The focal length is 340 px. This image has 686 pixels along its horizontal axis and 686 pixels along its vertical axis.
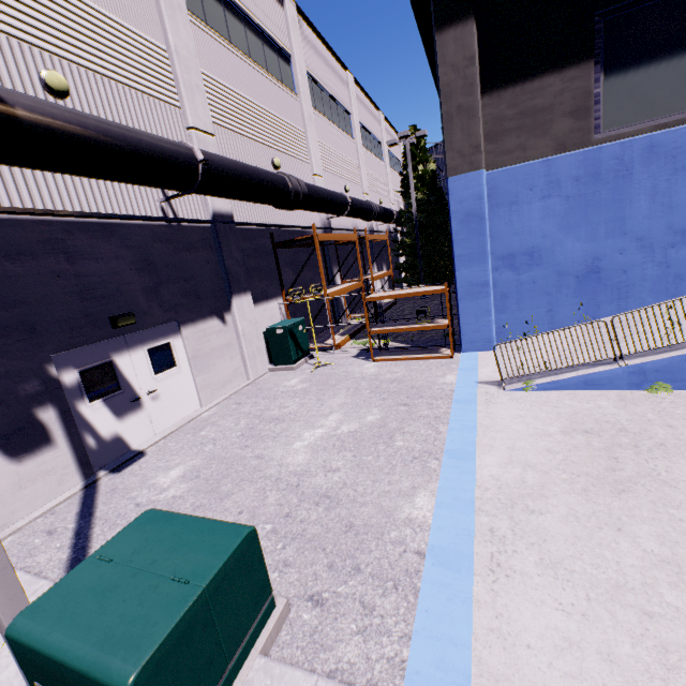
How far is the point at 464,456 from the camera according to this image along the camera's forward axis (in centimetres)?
548

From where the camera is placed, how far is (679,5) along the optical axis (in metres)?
7.48

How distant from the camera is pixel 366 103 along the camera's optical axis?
26094 mm

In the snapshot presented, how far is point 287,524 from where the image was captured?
4.71 m

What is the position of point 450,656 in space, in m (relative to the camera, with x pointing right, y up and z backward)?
(0.90, -2.61, -2.86)

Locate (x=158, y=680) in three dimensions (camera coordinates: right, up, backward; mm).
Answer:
(-1197, -2183, -2221)

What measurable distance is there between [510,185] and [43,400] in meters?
11.7

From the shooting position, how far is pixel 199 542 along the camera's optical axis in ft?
9.98

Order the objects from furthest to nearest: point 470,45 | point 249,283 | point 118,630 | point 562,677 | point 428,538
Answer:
point 249,283 > point 470,45 > point 428,538 > point 562,677 > point 118,630

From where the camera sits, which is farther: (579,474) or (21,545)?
(21,545)

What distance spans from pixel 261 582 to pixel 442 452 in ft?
11.6

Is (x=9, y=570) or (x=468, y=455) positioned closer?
(x=9, y=570)

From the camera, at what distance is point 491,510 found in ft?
14.1

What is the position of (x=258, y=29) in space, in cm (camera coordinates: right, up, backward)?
(-328, 1222, -1337)

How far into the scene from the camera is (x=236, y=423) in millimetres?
8258

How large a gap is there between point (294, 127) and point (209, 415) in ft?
43.6

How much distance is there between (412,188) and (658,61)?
14601 mm

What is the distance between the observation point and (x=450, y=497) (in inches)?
183

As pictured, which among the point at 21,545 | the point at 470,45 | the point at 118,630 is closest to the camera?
the point at 118,630

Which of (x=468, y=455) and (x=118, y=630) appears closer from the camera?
(x=118, y=630)

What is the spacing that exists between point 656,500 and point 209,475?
654 cm

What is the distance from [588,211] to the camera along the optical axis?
8.91m

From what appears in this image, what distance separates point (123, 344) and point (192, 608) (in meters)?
6.67
